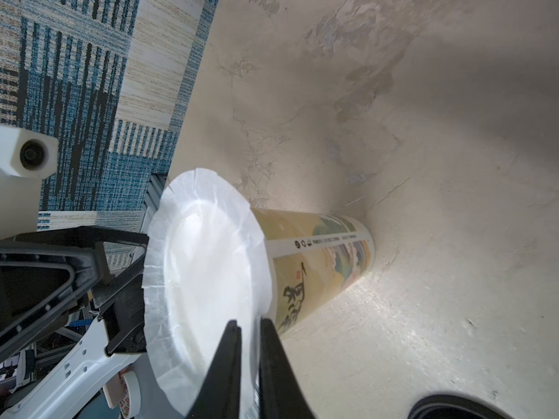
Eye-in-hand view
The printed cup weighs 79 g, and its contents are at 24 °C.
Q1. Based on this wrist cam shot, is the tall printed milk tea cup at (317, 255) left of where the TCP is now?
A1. No.

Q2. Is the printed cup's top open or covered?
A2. Covered

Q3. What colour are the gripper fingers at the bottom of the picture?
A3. The gripper fingers are black.

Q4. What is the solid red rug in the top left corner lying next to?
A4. The rug in the top left corner isn't solid red; it is patterned in blue and off-white, and it lies next to the pale floor-like surface.

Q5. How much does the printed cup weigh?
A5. The printed cup weighs 79 g.

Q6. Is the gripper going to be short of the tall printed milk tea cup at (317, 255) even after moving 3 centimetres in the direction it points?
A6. Yes.

